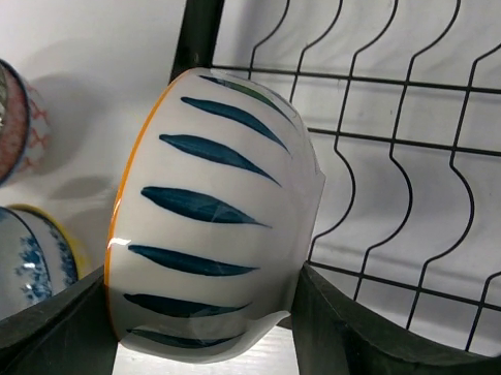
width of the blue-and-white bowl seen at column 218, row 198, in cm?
5.9 cm.
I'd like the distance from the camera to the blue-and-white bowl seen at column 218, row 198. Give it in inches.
4.2 in.
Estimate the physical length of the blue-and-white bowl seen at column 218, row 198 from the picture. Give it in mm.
91 mm.
